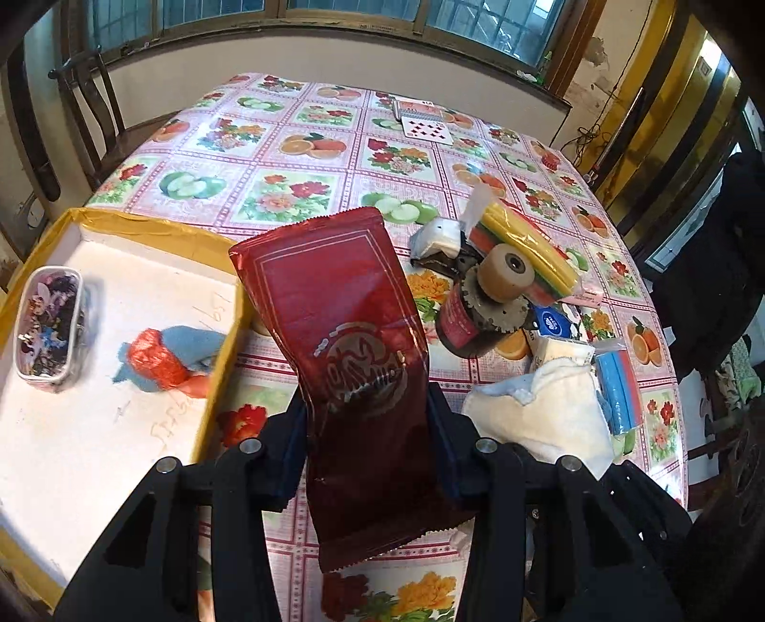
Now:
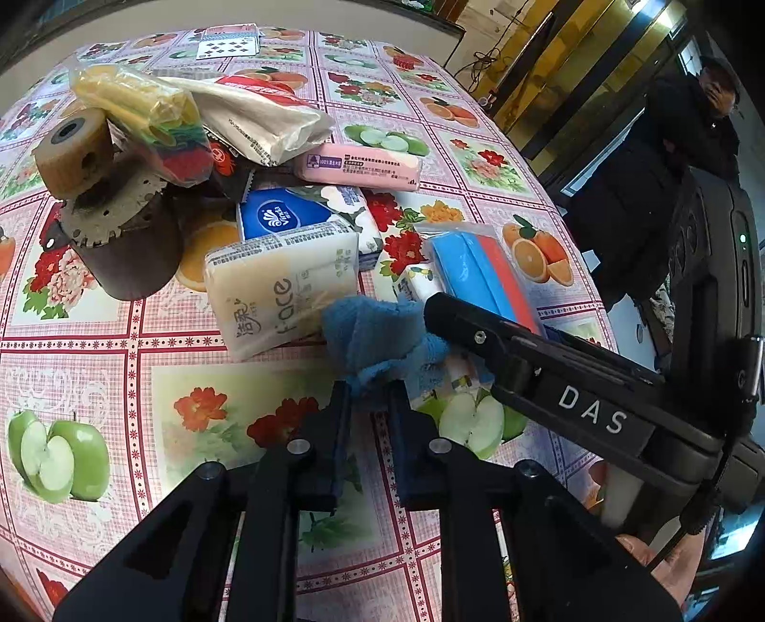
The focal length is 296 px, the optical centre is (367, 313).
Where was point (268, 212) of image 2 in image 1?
[547, 319]
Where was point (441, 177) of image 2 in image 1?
[597, 289]
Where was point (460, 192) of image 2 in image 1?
[606, 300]
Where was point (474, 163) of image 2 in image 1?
[610, 274]
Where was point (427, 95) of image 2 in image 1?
[574, 204]
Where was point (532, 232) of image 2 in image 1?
[642, 328]
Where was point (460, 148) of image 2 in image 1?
[602, 260]
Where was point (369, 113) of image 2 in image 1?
[551, 228]
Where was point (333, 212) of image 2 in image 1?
[571, 323]
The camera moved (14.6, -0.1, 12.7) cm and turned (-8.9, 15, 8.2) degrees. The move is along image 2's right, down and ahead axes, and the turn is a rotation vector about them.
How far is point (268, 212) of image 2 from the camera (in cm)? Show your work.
In image 1: (547, 319)
Lens distortion: too large to triangulate
Depth by eye ≈ 13.8 cm
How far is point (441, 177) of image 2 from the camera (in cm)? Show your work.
In image 1: (597, 289)
Lens distortion: too large to triangulate
Depth by eye ≈ 24.2 cm
